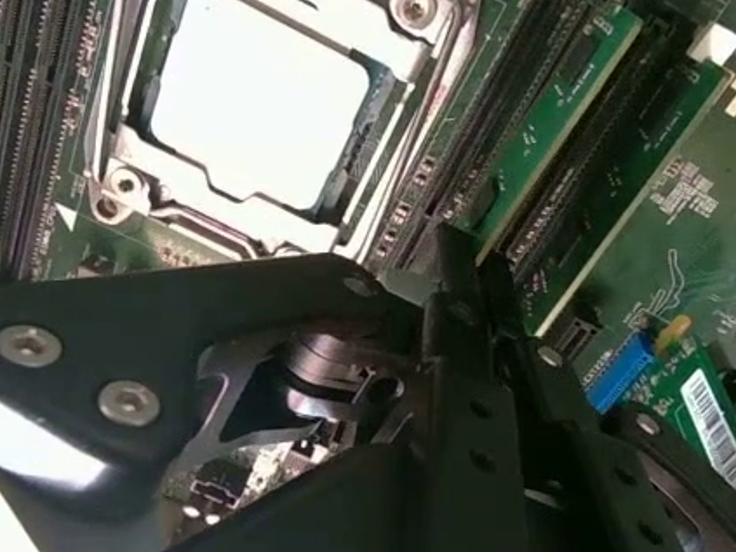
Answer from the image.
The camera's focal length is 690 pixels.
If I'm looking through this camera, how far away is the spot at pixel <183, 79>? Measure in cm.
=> About 16.1 centimetres.
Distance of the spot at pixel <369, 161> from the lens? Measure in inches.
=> About 6.5 inches.
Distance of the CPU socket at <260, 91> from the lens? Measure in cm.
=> About 15.9 centimetres.
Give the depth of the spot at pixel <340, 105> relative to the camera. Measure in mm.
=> About 158 millimetres.
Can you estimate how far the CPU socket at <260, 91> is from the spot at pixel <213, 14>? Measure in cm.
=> About 1.8 centimetres.
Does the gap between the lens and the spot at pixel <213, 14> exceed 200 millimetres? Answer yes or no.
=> No.
